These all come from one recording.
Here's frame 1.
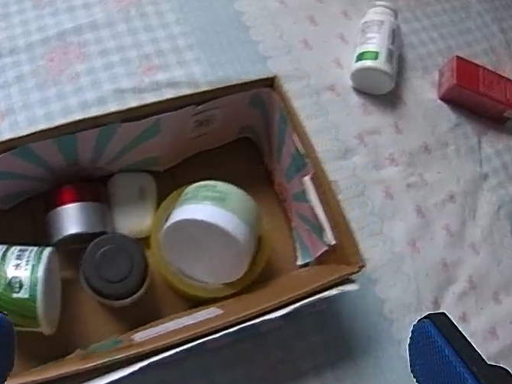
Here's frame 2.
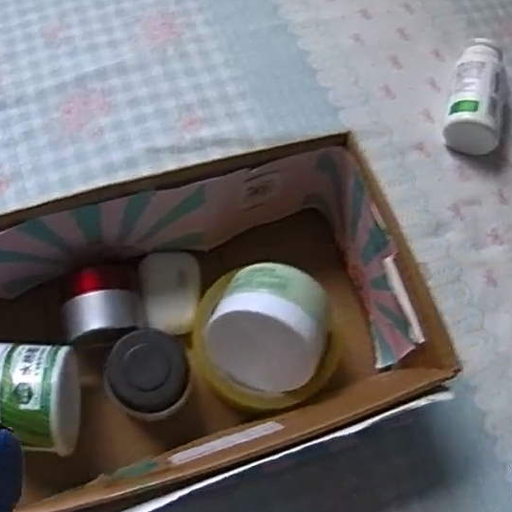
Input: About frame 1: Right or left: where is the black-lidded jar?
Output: Left
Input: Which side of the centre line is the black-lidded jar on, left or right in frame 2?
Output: Left
